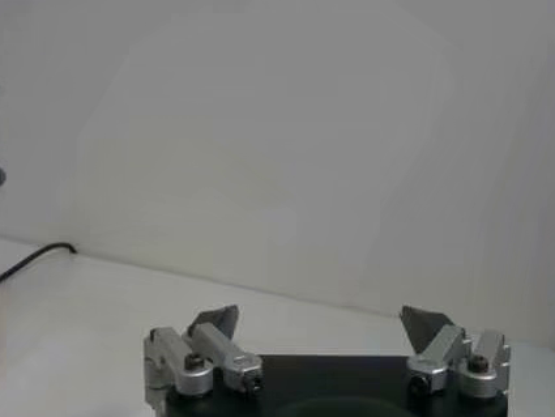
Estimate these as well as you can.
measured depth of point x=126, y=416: 12.6 inches
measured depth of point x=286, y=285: 21.5 inches
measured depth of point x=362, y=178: 19.5 inches
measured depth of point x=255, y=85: 19.7 inches
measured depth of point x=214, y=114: 20.5 inches
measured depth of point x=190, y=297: 20.2 inches
